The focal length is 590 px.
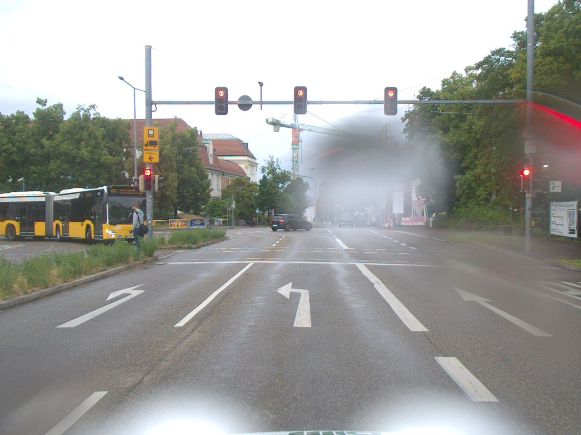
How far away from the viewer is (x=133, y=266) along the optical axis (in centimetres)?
1679

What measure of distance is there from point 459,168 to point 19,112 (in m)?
50.2

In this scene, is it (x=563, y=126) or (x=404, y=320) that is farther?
(x=563, y=126)

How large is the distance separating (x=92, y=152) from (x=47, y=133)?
42.9 ft

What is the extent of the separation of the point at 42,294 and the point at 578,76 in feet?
71.1

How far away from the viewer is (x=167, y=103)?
23.3 meters

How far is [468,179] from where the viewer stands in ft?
162

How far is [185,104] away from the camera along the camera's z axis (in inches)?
919

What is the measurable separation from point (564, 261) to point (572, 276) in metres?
3.45

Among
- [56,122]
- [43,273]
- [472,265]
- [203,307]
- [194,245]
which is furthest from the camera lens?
[56,122]

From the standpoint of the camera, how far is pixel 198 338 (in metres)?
7.11

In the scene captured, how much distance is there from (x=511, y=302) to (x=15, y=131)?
6704 cm

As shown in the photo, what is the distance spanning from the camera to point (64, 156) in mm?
65465

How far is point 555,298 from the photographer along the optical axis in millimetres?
11096

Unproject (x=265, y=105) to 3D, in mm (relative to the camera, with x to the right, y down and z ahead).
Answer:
(-981, -4258, 23329)

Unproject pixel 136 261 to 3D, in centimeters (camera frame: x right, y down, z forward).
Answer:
(-455, 123, 1744)

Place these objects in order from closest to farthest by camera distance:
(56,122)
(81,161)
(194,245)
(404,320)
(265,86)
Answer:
(404,320)
(265,86)
(194,245)
(81,161)
(56,122)

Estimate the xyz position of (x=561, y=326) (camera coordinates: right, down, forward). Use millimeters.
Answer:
(3844, 1474, 8235)

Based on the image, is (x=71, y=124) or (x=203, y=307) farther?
(x=71, y=124)

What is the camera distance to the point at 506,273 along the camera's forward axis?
51.1 feet

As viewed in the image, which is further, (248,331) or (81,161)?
(81,161)

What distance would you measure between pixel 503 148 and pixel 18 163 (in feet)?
185

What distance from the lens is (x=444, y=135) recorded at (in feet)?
185
